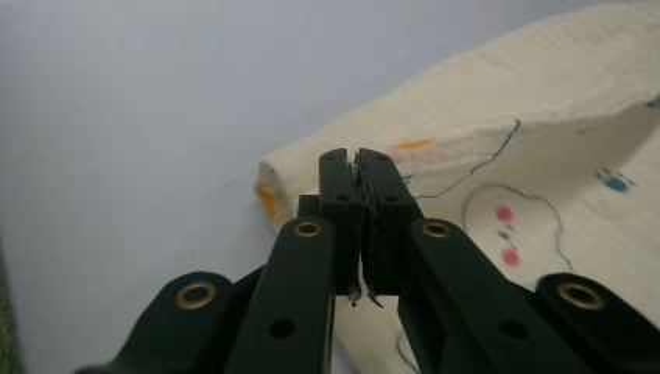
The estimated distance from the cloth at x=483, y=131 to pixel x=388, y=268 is 9.8 cm.
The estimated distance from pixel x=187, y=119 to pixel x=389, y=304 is 14.8 cm.
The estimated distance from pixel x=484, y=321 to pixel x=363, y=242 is 4.2 cm.
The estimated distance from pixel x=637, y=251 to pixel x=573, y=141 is 6.6 cm.
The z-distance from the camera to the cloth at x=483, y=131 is 15.3 cm.
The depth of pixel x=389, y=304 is 14.0 cm.
